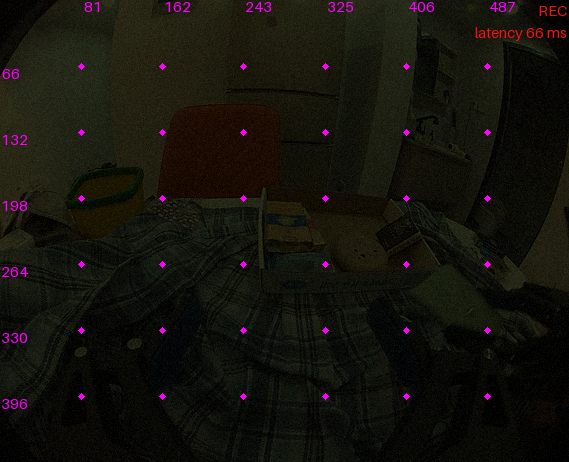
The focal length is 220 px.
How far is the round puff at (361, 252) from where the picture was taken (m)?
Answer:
The camera sees the round puff at (361, 252) at a depth of 0.285 m.
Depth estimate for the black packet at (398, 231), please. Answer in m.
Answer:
Seen from the camera, the black packet at (398, 231) lies at a depth of 0.296 m.
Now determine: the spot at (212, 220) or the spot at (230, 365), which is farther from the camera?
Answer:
Ranking the spot at (212, 220) and the spot at (230, 365) by depth, the farther comes out as the spot at (212, 220).
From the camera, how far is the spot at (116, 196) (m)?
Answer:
The camera's distance to the spot at (116, 196) comes out to 0.233 m.
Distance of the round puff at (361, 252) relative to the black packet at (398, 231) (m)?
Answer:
Measured point to point, the black packet at (398, 231) and the round puff at (361, 252) are 0.074 m apart.
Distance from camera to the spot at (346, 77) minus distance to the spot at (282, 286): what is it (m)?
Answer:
Measured from the camera, the spot at (346, 77) sits behind the spot at (282, 286) by 0.949 m.
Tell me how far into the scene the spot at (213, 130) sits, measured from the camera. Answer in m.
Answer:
The spot at (213, 130) sits 0.535 m from the camera.
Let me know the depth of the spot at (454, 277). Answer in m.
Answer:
The distance from the camera to the spot at (454, 277) is 0.160 m.
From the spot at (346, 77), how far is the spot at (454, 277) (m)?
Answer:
As the crow flies, the spot at (346, 77) to the spot at (454, 277) is 1.565 m.
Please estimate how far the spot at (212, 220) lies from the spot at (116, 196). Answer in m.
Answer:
Between the spot at (212, 220) and the spot at (116, 196), the distance is 0.159 m.
